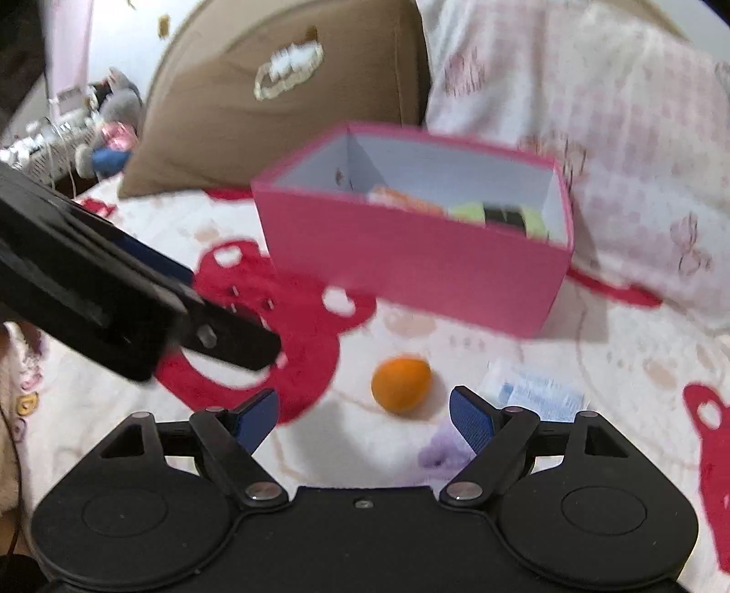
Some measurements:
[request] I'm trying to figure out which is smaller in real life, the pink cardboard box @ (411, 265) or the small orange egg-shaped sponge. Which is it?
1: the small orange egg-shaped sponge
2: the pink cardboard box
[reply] 1
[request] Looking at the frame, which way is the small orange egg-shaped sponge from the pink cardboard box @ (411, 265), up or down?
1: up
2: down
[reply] 2
